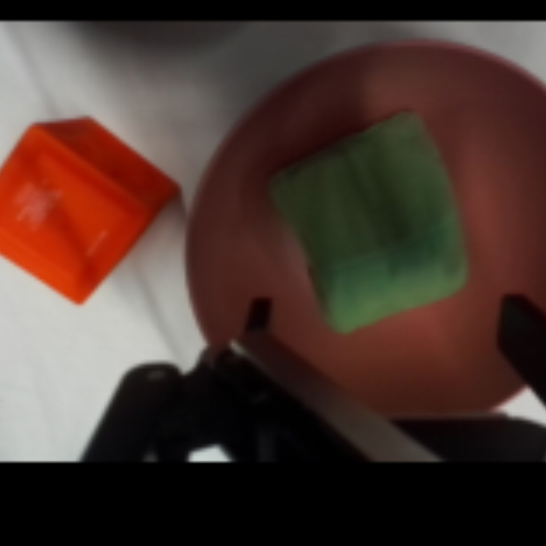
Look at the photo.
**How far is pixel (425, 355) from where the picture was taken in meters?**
Roughly 0.224 m

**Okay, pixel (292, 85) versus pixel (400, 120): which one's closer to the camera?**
Pixel (292, 85)

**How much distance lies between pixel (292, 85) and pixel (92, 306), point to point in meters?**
Roughly 0.169 m

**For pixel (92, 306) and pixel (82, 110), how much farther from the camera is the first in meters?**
Roughly 0.039 m

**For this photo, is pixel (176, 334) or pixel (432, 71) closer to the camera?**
Pixel (432, 71)

